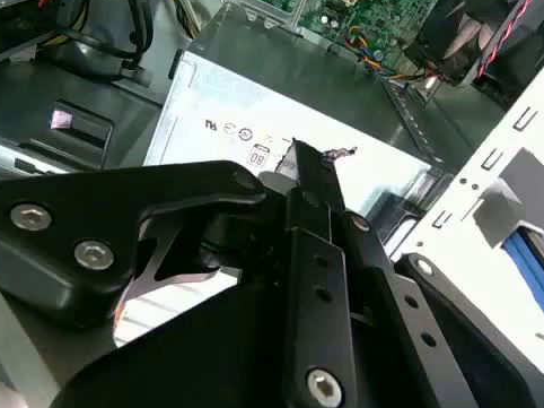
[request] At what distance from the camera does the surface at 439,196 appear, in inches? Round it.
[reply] 9 in
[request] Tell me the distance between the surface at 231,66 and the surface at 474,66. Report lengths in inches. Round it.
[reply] 4 in
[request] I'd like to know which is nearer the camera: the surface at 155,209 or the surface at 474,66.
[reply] The surface at 155,209
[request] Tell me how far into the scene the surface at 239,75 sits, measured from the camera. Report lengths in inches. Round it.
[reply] 8 in
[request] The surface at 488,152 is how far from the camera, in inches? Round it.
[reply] 8 in
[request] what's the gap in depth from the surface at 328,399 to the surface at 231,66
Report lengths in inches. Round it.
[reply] 6 in
